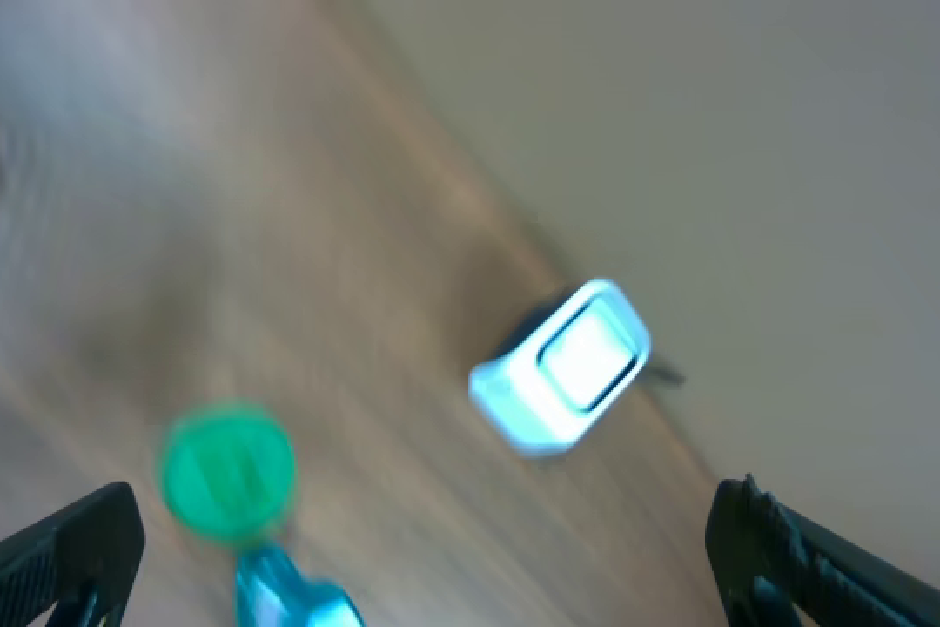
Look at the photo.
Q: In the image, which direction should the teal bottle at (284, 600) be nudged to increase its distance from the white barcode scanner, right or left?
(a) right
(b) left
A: b
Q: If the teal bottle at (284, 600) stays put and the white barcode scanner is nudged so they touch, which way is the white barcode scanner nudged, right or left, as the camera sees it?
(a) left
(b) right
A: a
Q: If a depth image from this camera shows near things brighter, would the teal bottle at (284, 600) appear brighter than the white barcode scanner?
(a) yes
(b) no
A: a
